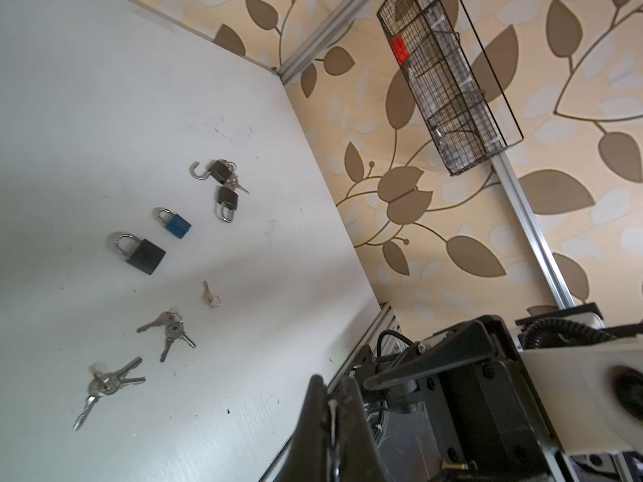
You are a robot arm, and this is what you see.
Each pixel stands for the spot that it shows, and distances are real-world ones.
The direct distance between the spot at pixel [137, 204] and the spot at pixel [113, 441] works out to 0.239m.
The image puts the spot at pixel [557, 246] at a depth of 0.581m.
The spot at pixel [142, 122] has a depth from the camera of 0.401m.
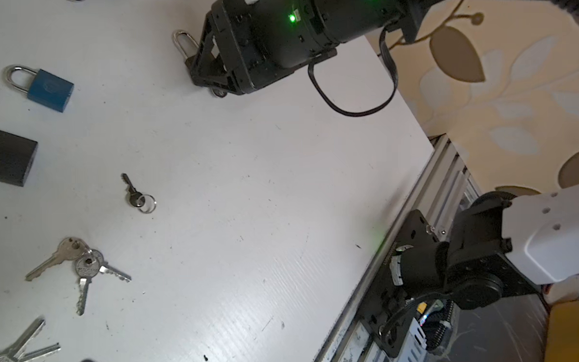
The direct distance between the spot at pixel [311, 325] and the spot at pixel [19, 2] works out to 0.375m.
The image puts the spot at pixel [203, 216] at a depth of 0.295m.
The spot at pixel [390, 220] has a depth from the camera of 0.461m.
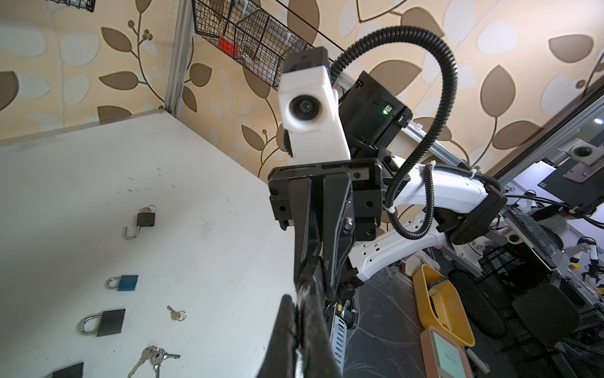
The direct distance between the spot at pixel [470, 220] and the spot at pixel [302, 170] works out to 0.369m.
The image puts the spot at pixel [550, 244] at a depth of 0.571m.
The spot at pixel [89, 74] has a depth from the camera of 0.527m.
